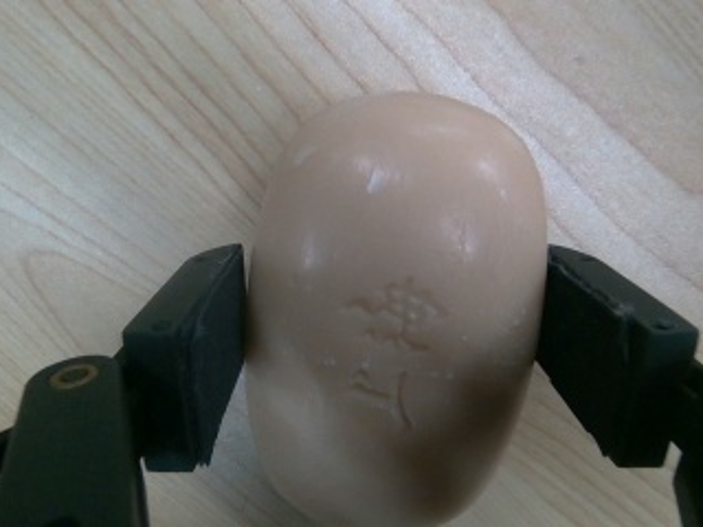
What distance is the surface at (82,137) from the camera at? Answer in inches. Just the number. 4.2
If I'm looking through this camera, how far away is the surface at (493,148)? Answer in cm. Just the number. 7.7
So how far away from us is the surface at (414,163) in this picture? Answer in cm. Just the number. 7.5
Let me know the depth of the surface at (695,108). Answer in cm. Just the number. 9.7
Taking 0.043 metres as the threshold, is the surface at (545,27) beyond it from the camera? Yes
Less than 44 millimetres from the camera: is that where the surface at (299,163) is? No
